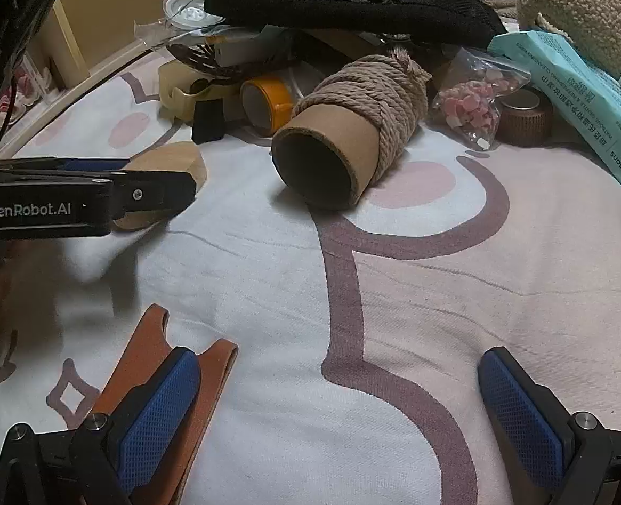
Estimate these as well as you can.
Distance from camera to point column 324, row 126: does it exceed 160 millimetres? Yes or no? no
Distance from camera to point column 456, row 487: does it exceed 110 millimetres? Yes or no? no
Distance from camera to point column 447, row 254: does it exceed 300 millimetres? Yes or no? no
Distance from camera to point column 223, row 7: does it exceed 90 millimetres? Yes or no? yes
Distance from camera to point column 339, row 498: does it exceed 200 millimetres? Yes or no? no
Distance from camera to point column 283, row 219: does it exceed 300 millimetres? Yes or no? no
